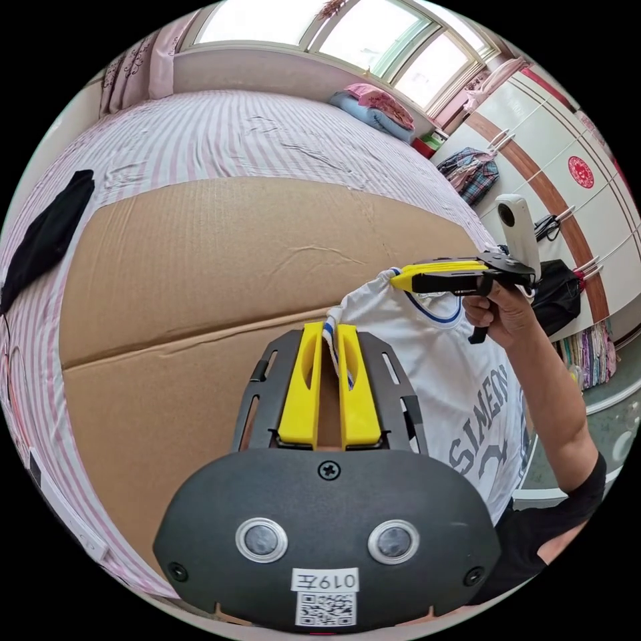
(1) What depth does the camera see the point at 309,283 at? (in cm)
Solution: Roughly 20.5 cm.
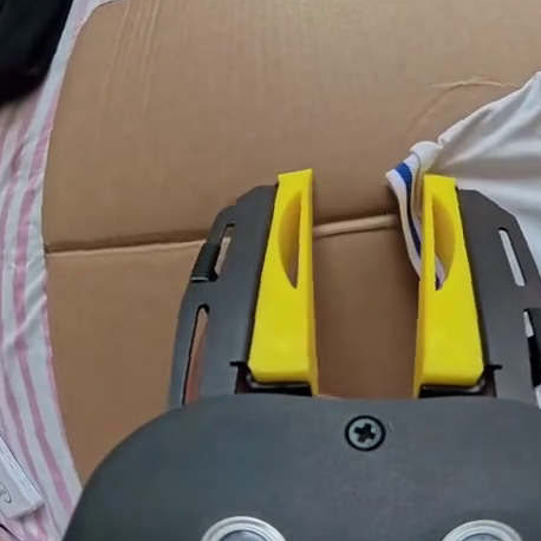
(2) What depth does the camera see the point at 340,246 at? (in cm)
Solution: Roughly 18.5 cm.
